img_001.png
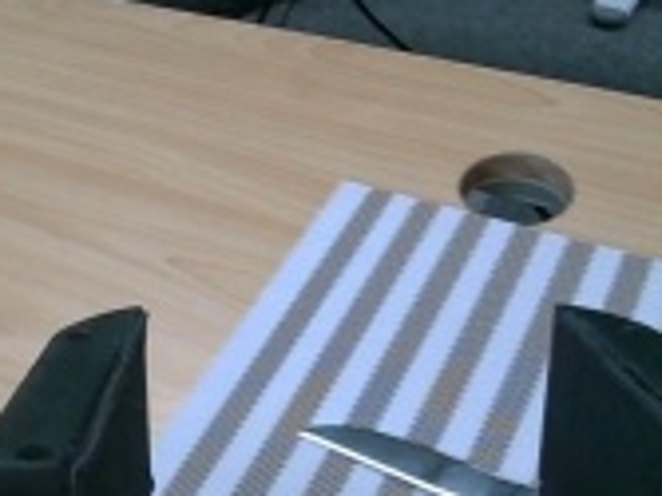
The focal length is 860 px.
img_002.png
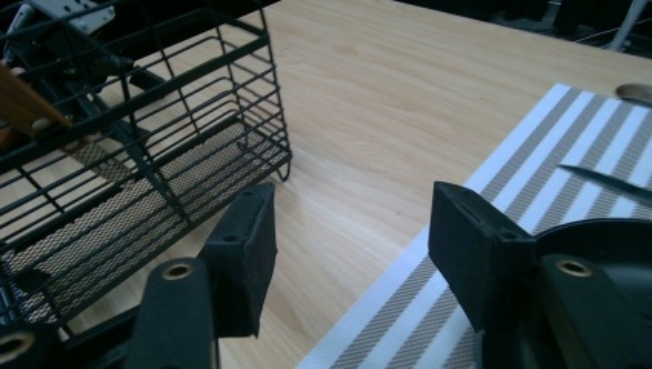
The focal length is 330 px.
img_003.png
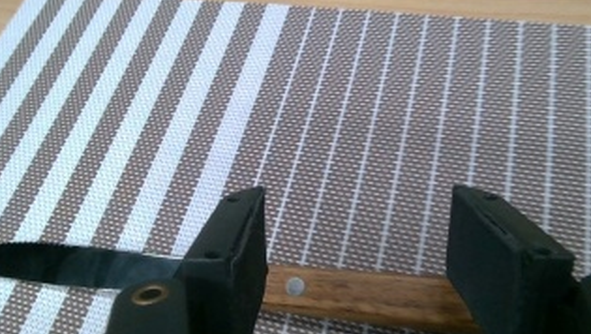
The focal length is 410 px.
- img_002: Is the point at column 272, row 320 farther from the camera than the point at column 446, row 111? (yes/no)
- No
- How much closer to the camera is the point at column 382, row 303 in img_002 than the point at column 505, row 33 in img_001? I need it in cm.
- 142.8 cm
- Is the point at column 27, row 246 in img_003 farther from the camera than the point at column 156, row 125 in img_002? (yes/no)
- No
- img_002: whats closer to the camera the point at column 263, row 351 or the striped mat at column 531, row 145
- The point at column 263, row 351
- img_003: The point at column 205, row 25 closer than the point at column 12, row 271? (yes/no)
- No
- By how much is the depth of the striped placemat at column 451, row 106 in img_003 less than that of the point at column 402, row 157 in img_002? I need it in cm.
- 14.3 cm
